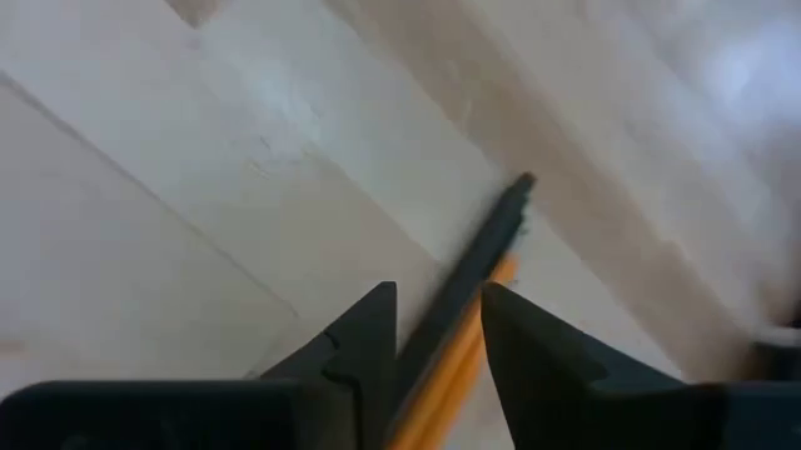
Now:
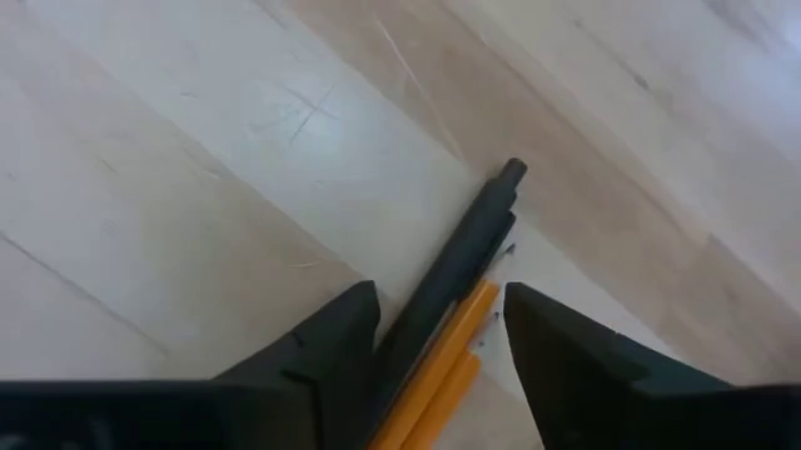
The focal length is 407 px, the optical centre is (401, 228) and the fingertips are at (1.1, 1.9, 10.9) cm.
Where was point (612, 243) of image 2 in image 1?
[599, 238]
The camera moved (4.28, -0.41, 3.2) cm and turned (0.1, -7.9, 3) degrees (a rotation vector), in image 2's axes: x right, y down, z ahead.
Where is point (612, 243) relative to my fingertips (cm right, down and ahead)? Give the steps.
In image 1: (599, 238)
Lens distortion: small
With the camera's turn undone = (599, 238) rotated by (-0.1, 7.9, -3) degrees = (674, 227)
Shift in x = 674 - 612 = 62 px
Pixels from centre = 674 - 401 = 273 px
Depth = (focal length × move right - pixels from centre × move ahead) / shift = (407 × 4.28 - 273 × 3.2) / 62 = (1741.96 - 873.6) / 62 = 868.36 / 62 = 14.0 cm
Right of the camera = (x - centre x) × depth / focal length = (612 - 401) × 14.0 / 407 = 7.3 cm
Down from the camera = (y - centre y) × depth / focal length = (243 - 228) × 14.0 / 407 = 0.5 cm
Offset = (right, down, depth) - fingertips = (7.3, 0.5, 14.0) - (1.1, 1.9, 10.9) = (6.2, -1.4, 3.1) cm
Between the fingers? no
